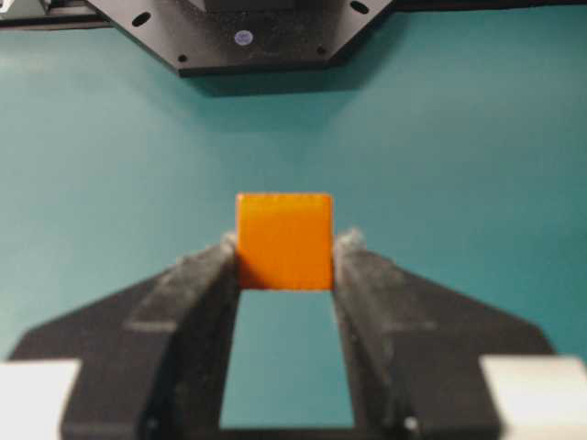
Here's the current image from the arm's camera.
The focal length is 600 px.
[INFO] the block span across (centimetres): 2.3
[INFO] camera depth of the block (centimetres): 14.3
